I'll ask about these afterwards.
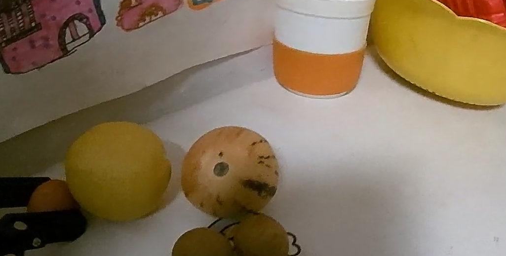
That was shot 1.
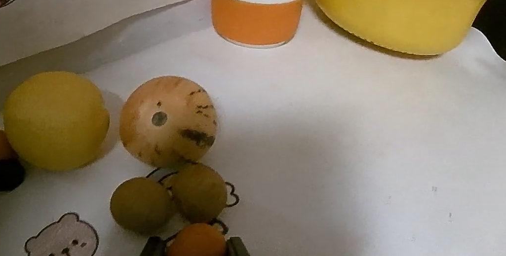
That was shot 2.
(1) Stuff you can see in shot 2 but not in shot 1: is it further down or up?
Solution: down
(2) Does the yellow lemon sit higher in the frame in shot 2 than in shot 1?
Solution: yes
